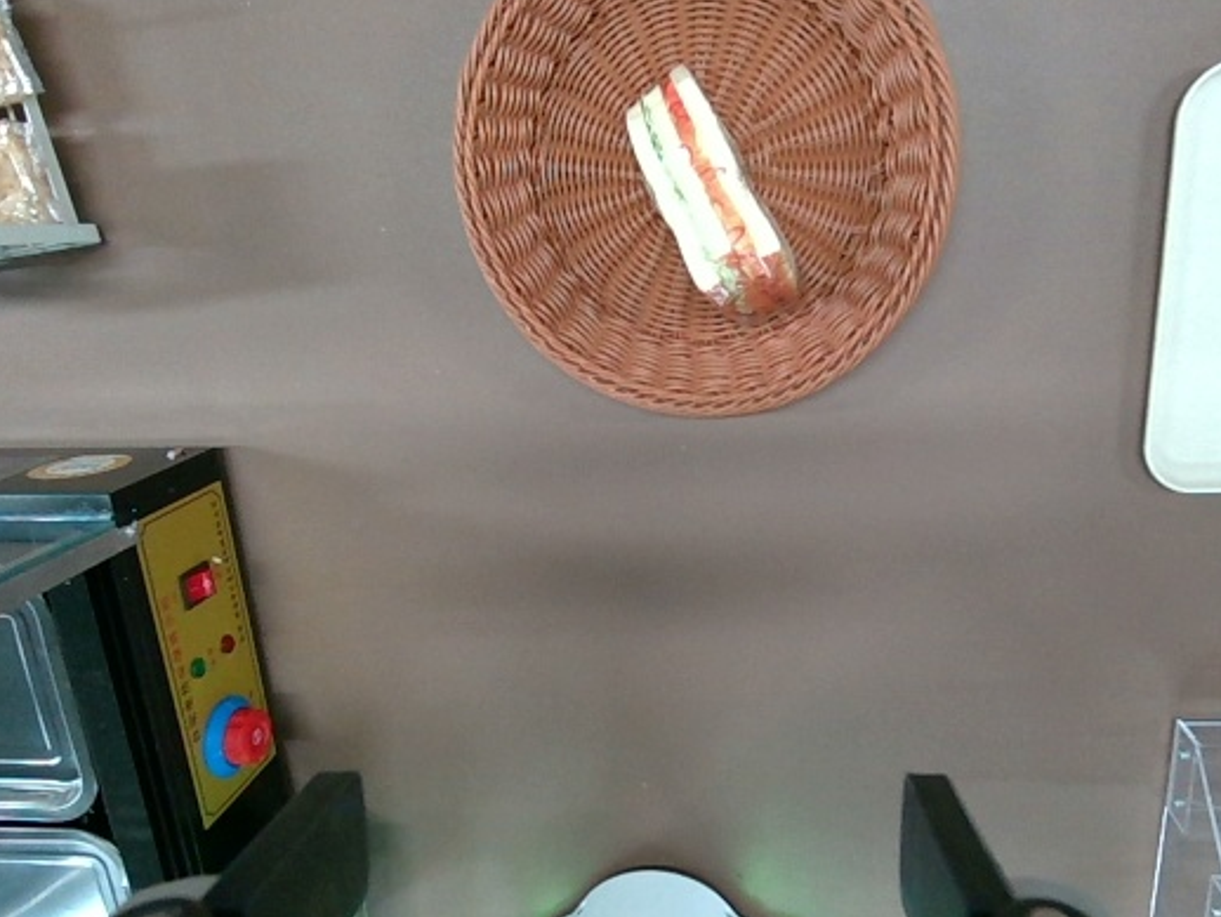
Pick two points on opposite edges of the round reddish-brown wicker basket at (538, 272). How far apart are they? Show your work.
True size ≈ 29.1 cm
Edge pixels: (456, 167), (958, 167)
Size in the image = 958 - 456 = 502 px
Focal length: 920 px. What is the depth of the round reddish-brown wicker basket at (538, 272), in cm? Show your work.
Depth = focal length · true size / size in the image = 920 · 29.1 / 502 = 53.3 cm
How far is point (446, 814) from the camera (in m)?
0.747
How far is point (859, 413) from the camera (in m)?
0.616
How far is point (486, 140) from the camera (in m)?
0.546
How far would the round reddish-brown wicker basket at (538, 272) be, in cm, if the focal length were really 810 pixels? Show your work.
Depth = focal length · true size / size in the image = 810 · 29.1 / 502 = 47.0 cm
